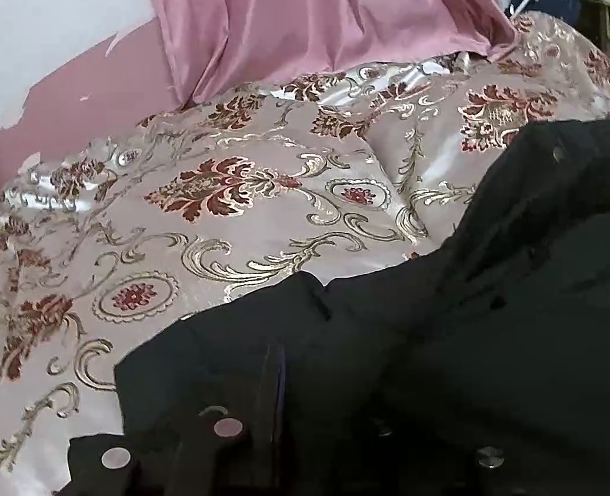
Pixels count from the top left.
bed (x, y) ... column 187, row 209
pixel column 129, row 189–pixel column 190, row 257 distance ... 24.5 cm.
